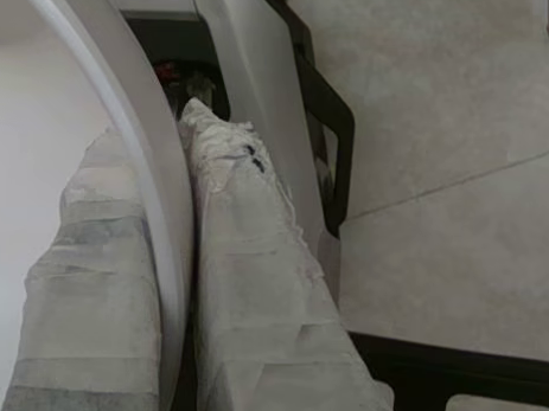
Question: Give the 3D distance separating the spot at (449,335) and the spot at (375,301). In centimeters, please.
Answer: 11.8 centimeters.

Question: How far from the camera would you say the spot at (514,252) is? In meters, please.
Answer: 1.165 meters.

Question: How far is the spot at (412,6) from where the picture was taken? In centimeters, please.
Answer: 105.0 centimeters.

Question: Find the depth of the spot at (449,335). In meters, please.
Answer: 1.229 meters.

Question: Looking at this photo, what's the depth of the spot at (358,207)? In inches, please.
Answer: 45.9 inches.

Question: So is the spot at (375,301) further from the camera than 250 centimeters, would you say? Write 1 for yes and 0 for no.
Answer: 0

